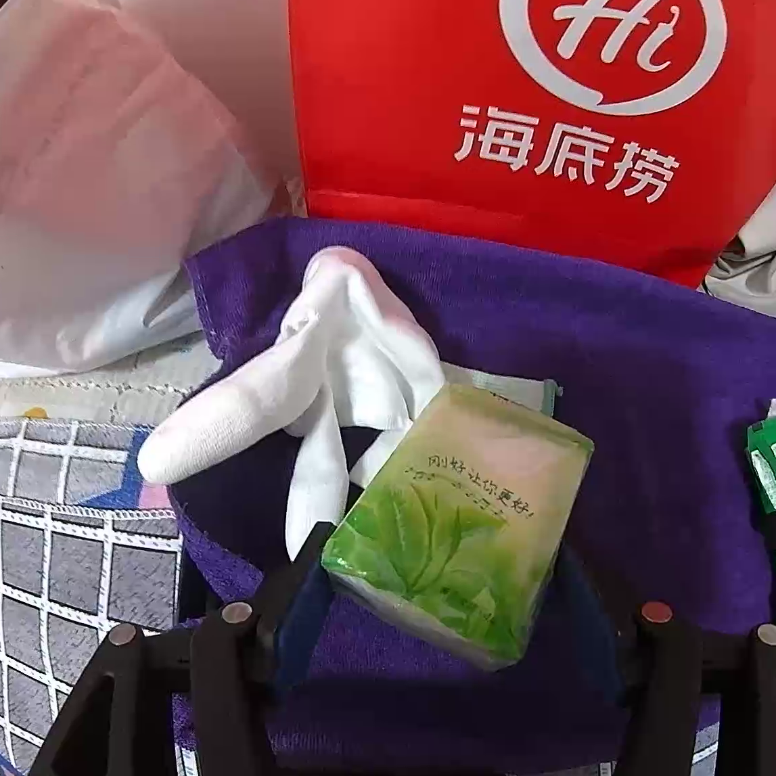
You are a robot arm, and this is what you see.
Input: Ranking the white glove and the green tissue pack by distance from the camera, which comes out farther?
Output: The white glove.
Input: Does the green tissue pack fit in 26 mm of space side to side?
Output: Nope.
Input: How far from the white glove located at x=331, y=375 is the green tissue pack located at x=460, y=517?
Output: 66 mm.
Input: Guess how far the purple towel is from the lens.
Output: 201 mm.
